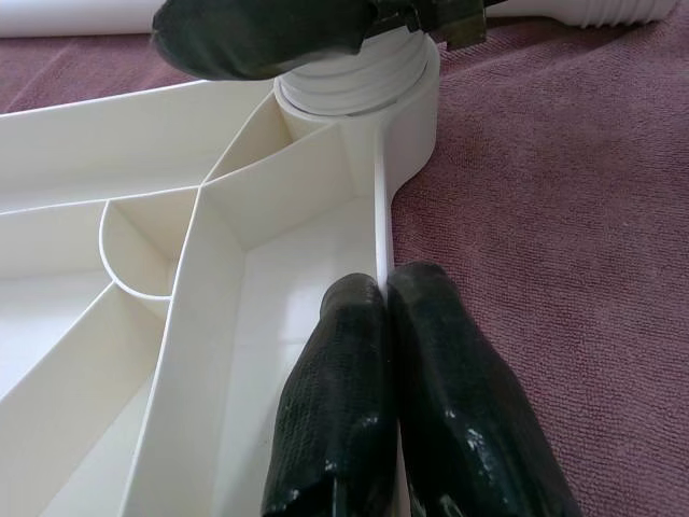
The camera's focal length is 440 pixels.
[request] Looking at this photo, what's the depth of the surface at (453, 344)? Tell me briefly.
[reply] Maybe 0.063 metres.
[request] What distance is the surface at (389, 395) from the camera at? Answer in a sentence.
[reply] I'd estimate 0.062 metres.
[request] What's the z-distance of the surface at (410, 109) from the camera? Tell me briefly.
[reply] Roughly 0.138 metres from the viewpoint.
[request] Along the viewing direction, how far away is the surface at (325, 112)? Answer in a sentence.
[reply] I'd estimate 0.139 metres.
